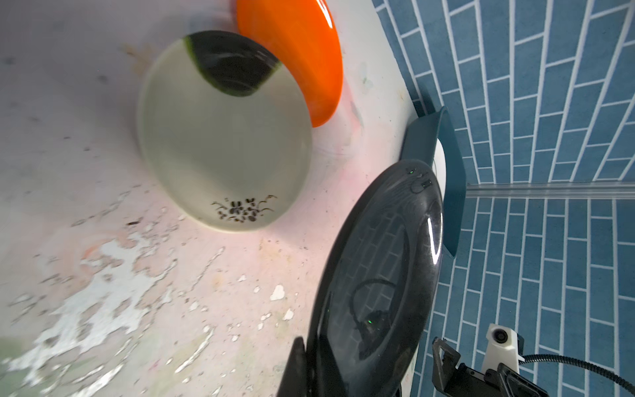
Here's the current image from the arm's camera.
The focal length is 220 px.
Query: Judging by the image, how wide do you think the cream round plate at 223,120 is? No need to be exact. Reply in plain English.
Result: The width of the cream round plate at 223,120 is 14 cm.
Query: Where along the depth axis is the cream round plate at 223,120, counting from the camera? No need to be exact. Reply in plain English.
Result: The cream round plate at 223,120 sits 20 cm from the camera.
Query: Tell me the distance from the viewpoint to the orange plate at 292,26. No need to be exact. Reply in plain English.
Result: Measured from the camera, the orange plate at 292,26 is 25 cm away.
